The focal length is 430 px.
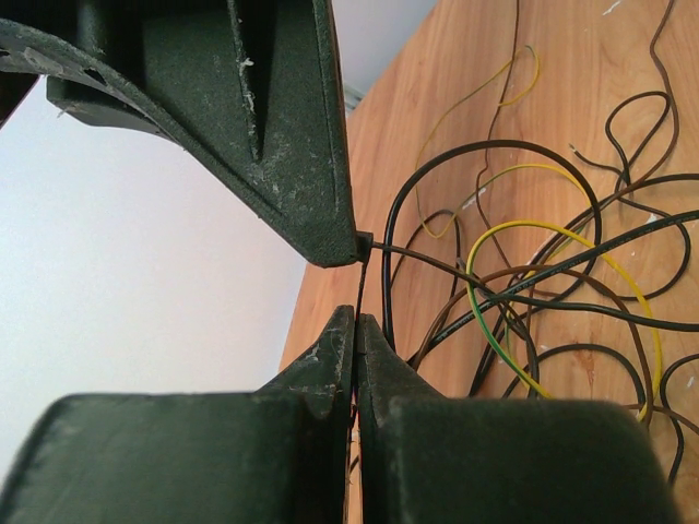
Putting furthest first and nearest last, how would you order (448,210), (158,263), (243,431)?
(158,263), (448,210), (243,431)

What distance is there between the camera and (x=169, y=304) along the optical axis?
0.612 metres

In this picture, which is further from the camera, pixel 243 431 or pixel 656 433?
pixel 656 433

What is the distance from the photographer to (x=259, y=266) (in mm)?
685

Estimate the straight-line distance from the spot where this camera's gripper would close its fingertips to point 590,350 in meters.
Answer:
0.116

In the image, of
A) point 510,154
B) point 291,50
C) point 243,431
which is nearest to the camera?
point 243,431

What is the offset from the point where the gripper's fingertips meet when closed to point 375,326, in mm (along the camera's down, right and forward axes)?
(-1, 6, -25)

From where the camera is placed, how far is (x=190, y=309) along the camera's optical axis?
0.622m

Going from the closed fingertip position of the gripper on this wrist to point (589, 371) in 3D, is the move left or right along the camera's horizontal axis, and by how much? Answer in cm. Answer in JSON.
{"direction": "right", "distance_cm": 10.4}

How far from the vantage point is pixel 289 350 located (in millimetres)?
620

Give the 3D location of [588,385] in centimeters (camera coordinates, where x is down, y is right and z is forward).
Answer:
(5.3, 10.2, 18.6)

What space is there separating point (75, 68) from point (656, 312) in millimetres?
217

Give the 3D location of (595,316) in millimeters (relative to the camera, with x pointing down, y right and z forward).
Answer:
(23, 110, 194)

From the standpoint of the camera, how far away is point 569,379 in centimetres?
19.5

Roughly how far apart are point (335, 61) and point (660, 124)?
17.2 centimetres

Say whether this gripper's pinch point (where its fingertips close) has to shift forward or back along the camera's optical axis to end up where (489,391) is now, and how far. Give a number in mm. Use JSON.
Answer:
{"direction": "forward", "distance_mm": 88}

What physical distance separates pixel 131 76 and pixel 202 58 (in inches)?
0.79

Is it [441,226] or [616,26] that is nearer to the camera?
[616,26]

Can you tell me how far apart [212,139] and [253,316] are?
56.7 cm

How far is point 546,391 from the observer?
20.4cm

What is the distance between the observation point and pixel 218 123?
0.115 meters

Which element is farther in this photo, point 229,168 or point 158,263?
point 158,263

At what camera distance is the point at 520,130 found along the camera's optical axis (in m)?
0.297

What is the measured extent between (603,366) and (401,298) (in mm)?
199

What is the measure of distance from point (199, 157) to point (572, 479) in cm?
11.1

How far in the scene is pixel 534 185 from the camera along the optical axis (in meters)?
0.264

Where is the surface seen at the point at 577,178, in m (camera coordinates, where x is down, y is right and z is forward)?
(-0.047, 0.119, 0.228)
